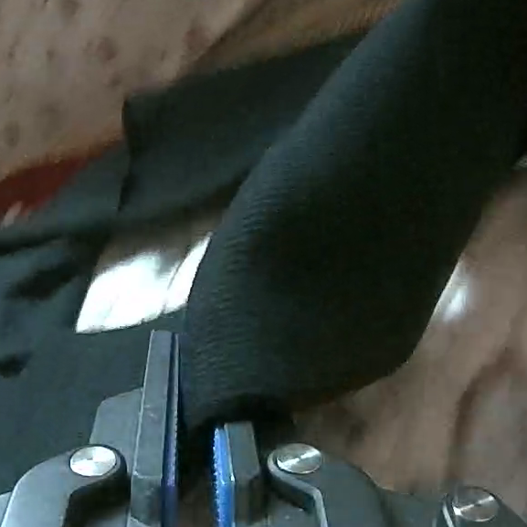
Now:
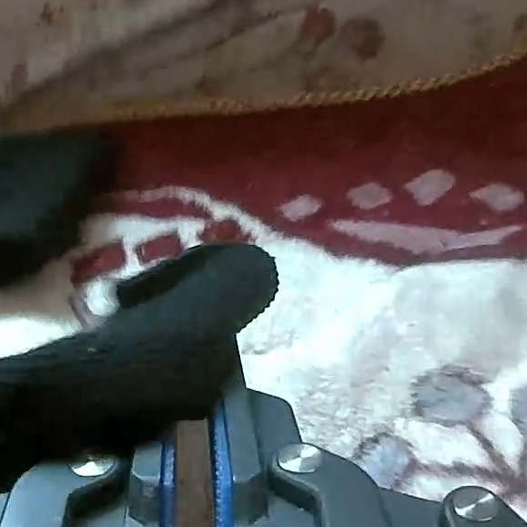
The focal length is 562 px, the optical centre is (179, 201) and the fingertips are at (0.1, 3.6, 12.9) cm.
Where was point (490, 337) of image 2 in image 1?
out of view
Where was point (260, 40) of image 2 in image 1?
out of view
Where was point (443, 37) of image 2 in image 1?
out of view
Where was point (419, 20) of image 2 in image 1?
out of view
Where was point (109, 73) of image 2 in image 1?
[287, 5]
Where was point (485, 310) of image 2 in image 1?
out of view
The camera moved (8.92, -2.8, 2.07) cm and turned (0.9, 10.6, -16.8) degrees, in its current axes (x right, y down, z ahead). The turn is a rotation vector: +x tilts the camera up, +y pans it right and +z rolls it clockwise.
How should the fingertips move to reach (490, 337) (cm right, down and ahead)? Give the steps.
Same point in image 1: out of view, so can't triangulate
Depth by eye ≈ 15.6 cm
Right of the camera ≈ 9.9 cm
Down from the camera ≈ 4.3 cm
From the fingertips = (right, down, depth) − fingertips = (9.9, 4.3, 15.6) − (0.1, 3.6, 12.9) = (9.8, 0.7, 2.7) cm
If I closed now, would that point be between the fingertips? no
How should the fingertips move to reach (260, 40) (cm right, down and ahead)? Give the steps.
Same point in image 1: out of view, so can't triangulate
Depth by eye ≈ 30.9 cm
Right of the camera ≈ 4.6 cm
Down from the camera ≈ -9.2 cm
From the fingertips = (right, down, depth) − fingertips = (4.6, -9.2, 30.9) − (0.1, 3.6, 12.9) = (4.5, -12.8, 18.0) cm
If I closed now, would that point be between the fingertips? no
